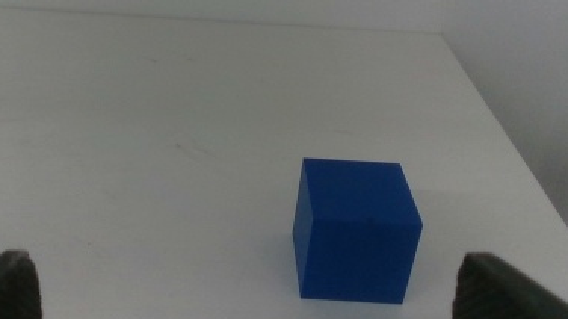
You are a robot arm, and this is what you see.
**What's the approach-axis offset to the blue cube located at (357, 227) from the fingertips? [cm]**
17.7 centimeters from the fingertips.

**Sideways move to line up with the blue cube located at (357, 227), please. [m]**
0.058 meters to the right, more or less.

